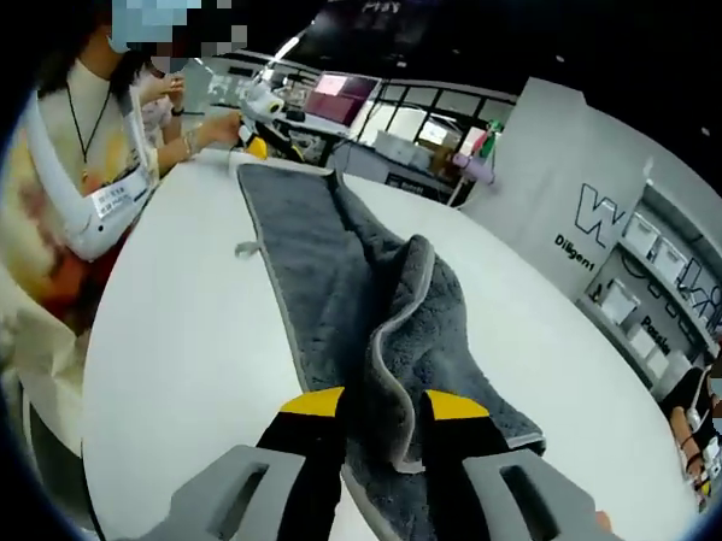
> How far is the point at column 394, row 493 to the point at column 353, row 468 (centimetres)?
3.0 cm
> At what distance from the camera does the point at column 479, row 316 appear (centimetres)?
34.5 cm
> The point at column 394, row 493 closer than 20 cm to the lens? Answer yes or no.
yes
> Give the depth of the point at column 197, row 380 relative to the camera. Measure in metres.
0.129 m
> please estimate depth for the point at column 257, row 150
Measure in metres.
0.384 m
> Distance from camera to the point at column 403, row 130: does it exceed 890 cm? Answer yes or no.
no
